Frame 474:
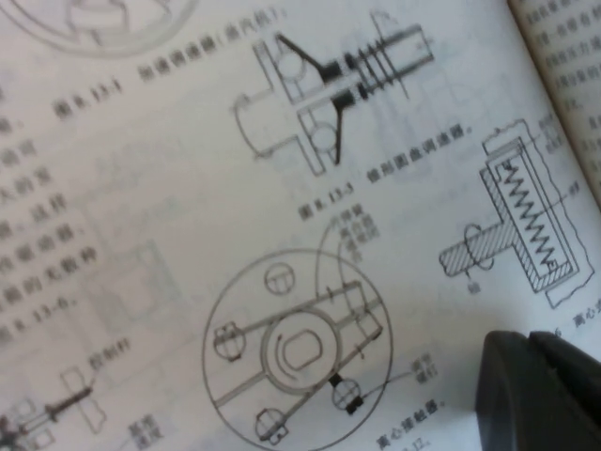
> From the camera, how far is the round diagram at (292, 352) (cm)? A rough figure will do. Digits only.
12
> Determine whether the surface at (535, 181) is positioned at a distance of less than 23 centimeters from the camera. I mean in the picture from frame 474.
yep
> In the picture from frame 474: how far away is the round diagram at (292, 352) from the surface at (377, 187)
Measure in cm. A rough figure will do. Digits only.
4
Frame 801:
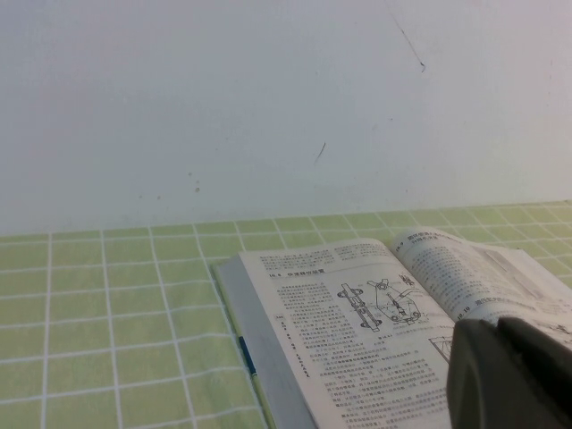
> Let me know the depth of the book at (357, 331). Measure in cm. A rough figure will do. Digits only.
46
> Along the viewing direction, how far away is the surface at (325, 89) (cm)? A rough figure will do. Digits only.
60
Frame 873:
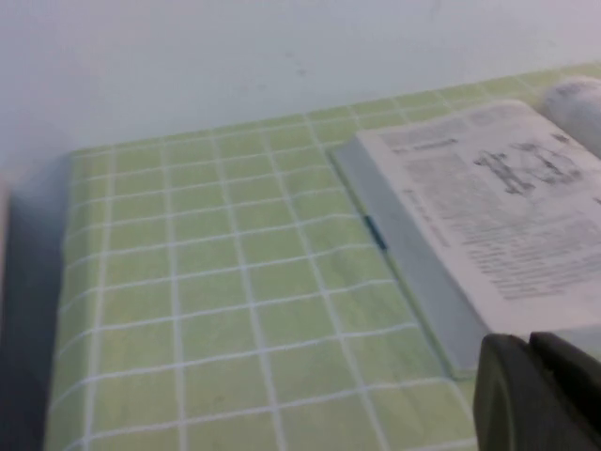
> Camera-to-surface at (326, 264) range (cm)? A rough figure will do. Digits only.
39
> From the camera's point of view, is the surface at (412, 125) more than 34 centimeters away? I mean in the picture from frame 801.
yep
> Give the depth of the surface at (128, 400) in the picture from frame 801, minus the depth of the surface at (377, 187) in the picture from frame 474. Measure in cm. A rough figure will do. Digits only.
26
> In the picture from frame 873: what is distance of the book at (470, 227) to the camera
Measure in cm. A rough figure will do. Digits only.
40
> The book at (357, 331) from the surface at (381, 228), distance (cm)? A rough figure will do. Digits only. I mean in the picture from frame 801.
24
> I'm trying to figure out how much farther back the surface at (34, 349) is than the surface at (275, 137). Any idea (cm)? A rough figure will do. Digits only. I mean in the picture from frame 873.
12
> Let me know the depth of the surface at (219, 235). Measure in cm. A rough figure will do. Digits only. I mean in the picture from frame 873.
43
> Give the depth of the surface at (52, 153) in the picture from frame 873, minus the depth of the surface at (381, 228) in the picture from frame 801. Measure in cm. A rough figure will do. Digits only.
-12
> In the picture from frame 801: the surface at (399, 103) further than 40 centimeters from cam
yep
